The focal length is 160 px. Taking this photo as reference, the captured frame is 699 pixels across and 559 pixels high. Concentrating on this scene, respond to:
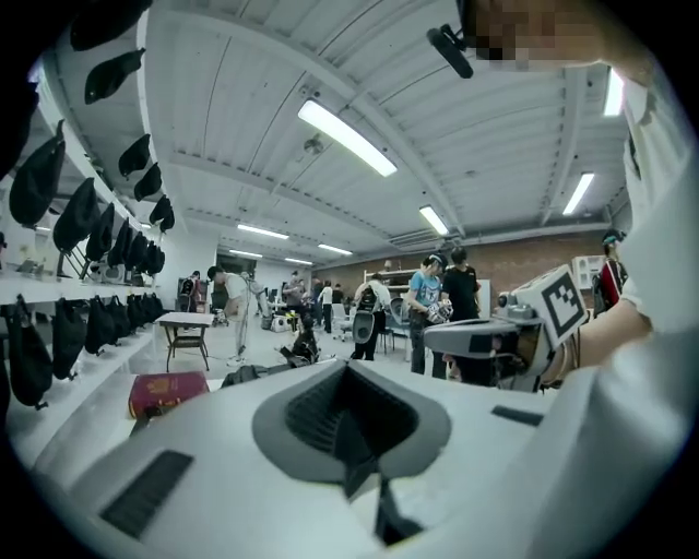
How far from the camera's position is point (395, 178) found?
231.6cm

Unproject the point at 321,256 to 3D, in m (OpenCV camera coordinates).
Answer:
(-0.867, -0.760, 5.056)

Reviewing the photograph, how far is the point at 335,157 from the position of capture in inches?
76.69

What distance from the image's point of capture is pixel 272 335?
12.598 feet

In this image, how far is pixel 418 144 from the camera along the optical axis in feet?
5.23

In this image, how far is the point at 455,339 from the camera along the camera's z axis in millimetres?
153

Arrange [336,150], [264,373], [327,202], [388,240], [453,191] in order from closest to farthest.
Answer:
1. [264,373]
2. [336,150]
3. [453,191]
4. [327,202]
5. [388,240]

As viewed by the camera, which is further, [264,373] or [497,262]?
[497,262]

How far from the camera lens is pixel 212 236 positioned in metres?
3.88

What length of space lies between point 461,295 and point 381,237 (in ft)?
9.55

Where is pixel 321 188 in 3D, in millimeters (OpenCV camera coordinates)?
(-486, -1612, 2642)

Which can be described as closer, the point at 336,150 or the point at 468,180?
the point at 336,150

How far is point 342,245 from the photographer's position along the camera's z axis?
4.93m

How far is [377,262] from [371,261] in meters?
0.17

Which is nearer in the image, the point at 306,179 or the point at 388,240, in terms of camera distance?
the point at 306,179

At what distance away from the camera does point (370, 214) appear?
3530 millimetres

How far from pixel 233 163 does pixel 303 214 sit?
1.84 m

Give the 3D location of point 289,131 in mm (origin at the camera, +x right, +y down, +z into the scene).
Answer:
(-694, -1741, 1473)

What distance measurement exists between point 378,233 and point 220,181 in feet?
12.14

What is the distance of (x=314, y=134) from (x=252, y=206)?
231.2cm

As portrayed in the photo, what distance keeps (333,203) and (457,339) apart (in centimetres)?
341.0

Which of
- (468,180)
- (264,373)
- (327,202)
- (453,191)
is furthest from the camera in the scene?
(327,202)

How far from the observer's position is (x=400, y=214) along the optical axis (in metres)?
3.43
